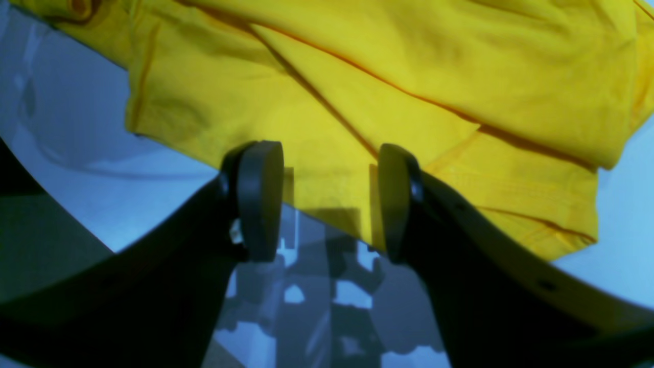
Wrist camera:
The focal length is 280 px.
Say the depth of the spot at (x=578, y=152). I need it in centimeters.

12.6 centimeters.

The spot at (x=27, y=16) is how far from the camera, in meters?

0.229 meters.

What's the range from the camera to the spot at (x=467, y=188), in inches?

5.5 inches.

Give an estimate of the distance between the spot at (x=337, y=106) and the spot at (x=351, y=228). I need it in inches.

2.7 inches.

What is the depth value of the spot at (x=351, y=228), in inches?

6.3 inches.

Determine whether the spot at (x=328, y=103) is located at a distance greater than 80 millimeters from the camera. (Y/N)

Y.

